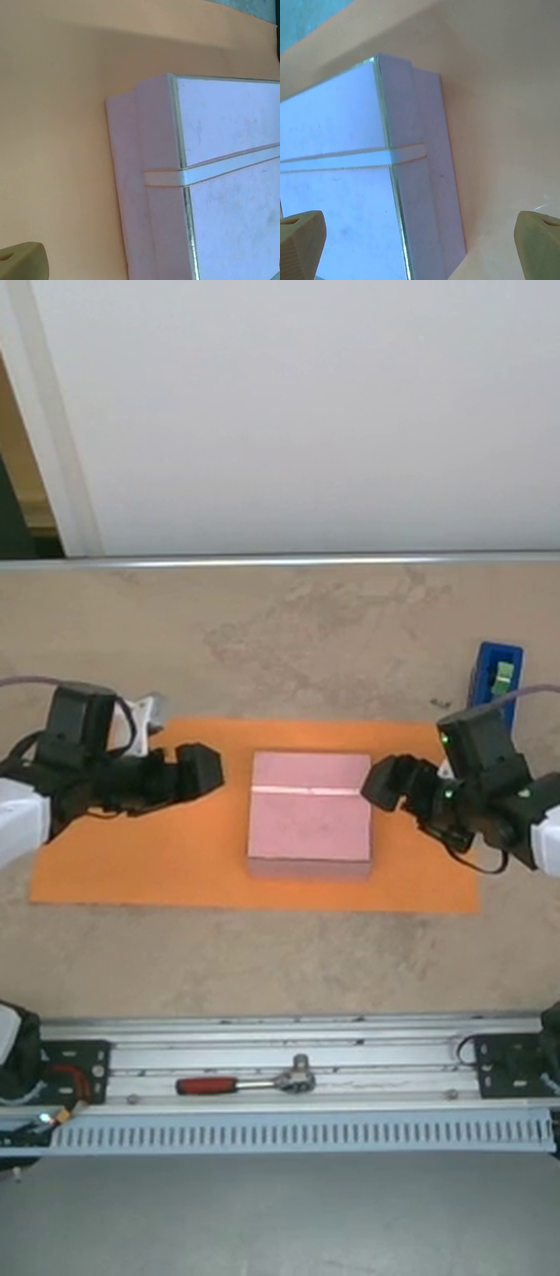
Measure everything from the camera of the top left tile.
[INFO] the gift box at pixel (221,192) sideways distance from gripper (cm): 3.7 right
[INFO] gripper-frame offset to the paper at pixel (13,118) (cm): 8.4 left; 1.4 up; 8.4 forward
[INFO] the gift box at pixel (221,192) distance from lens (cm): 17.5
